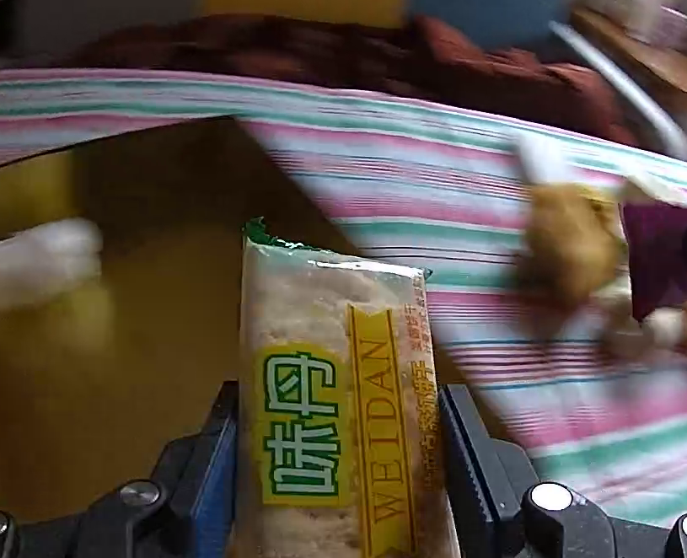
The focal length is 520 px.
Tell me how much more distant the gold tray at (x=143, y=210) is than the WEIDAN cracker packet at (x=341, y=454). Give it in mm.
212mm
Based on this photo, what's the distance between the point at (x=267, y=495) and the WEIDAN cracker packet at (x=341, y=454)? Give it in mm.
17mm
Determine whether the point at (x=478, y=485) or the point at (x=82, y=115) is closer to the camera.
the point at (x=478, y=485)
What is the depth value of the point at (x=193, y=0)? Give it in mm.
826mm
